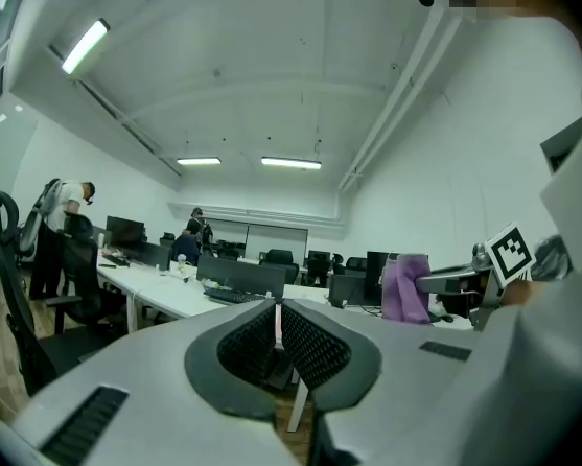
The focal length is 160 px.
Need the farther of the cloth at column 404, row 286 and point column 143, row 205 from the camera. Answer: point column 143, row 205
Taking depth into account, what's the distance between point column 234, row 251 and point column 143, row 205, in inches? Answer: ~111.2 inches
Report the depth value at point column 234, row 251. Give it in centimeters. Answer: ~328.9 centimeters
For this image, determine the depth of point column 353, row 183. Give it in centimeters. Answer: ~382.9 centimeters
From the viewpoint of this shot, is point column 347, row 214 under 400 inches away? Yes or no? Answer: yes
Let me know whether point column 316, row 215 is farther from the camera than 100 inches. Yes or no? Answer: yes
